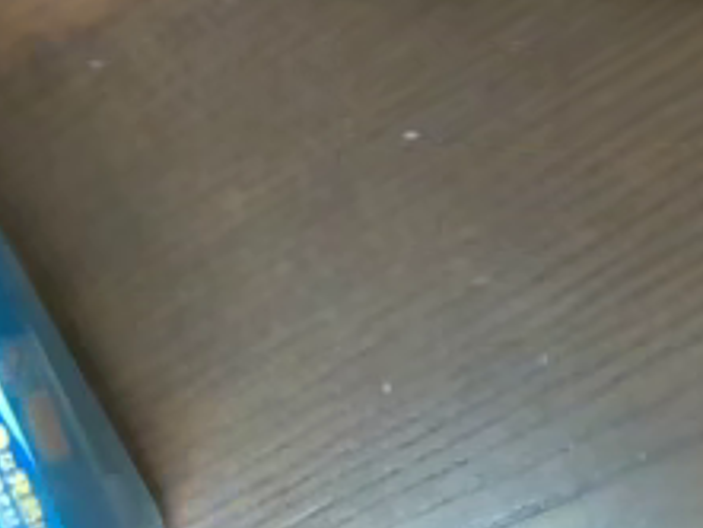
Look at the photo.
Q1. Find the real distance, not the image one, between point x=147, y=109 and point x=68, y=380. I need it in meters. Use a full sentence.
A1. A string stretched from point x=147, y=109 to point x=68, y=380 would measure 0.070 m.

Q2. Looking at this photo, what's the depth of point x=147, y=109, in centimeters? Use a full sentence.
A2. In this image, the depth of point x=147, y=109 is roughly 27.0 cm.

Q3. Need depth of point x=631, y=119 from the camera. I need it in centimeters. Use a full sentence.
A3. The distance from the camera to point x=631, y=119 is 24.6 cm.

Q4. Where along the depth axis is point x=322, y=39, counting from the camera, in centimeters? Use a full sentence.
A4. From the viewpoint of this photo, point x=322, y=39 is 26.0 cm away.

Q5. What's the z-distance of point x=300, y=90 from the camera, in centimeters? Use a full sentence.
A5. Along the camera's viewing axis, point x=300, y=90 is 26.2 cm out.

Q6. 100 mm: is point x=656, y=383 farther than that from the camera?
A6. Yes

